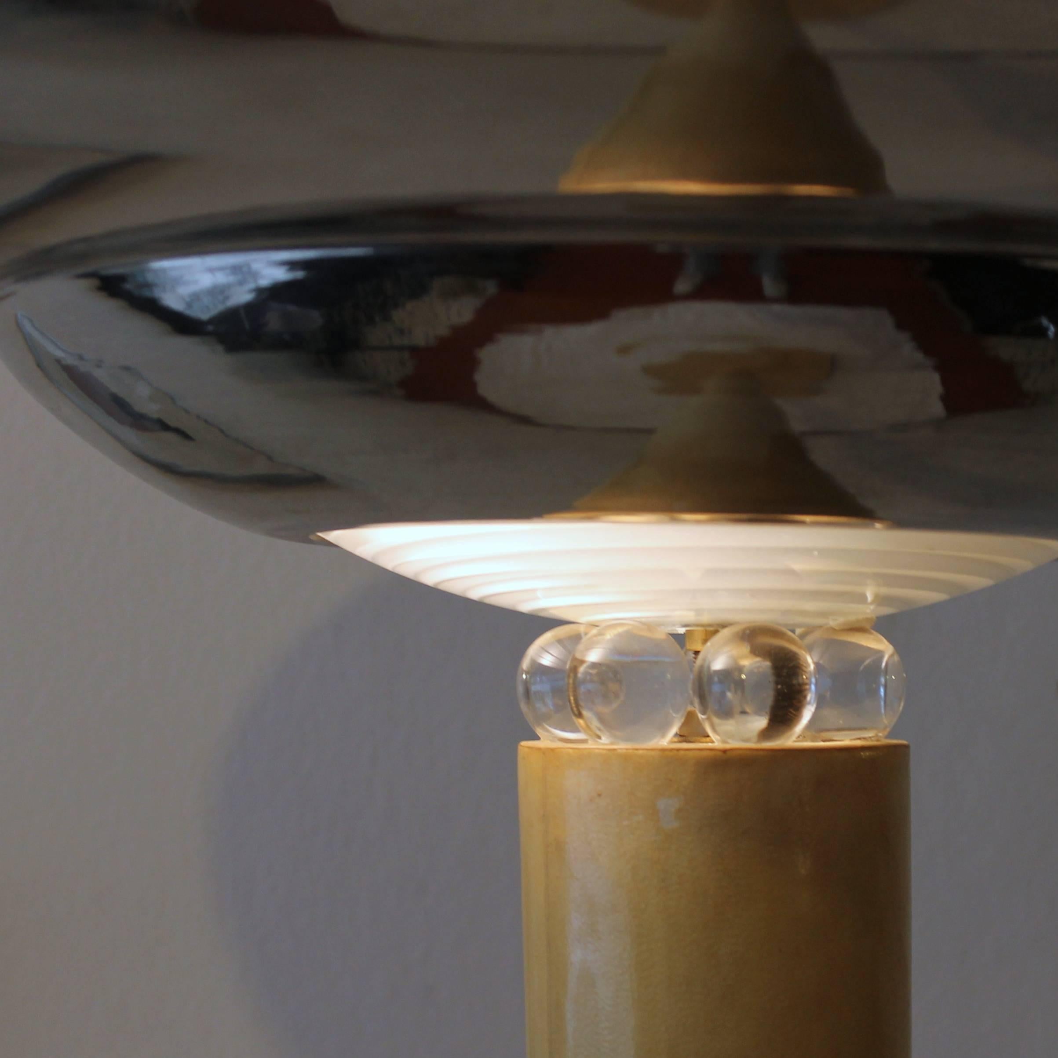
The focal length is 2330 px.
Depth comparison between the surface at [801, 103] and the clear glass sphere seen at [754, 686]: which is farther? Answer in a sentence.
Checking the surface at [801, 103] against the clear glass sphere seen at [754, 686], the farther from the camera turns out to be the clear glass sphere seen at [754, 686].

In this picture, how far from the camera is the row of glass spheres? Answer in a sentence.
The range from the camera to the row of glass spheres is 23.0 in.

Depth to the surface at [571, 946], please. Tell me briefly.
The surface at [571, 946] is at a depth of 23.2 in.

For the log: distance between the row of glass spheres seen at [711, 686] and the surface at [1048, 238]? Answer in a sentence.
The direct distance between the row of glass spheres seen at [711, 686] and the surface at [1048, 238] works out to 7.8 in.

